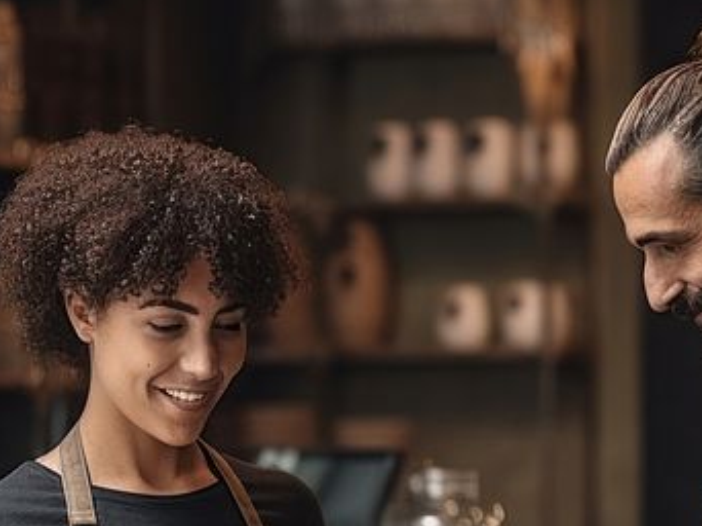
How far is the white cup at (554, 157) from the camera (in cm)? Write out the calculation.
Endpoints: (553, 119), (553, 204)
Actual span ≈ 24.4 cm
Apparent span = 204 - 119 = 85 px
Focal length ≈ 2500 px
Depth = focal length × actual span / apparent span = 2500 × 24.4 / 85 = 717.6 cm
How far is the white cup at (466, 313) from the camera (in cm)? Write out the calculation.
Endpoints: (463, 281), (463, 354)
Actual span ≈ 21.2 cm
Apparent span = 354 - 281 = 73 px
Depth = focal length × actual span / apparent span = 2500 × 21.2 / 73 = 726.0 cm
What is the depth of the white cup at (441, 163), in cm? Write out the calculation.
Endpoints: (439, 118), (437, 199)
Actual span ≈ 23.6 cm
Apparent span = √((439 - 437)² + (199 - 118)²) = 81 px
Depth = focal length × actual span / apparent span = 2500 × 23.6 / 81 = 728.4 cm
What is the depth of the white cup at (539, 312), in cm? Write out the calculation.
Endpoints: (497, 316), (573, 316)
Actual span ≈ 22.2 cm
Apparent span = 573 - 497 = 76 px
Depth = focal length × actual span / apparent span = 2500 × 22.2 / 76 = 730.3 cm
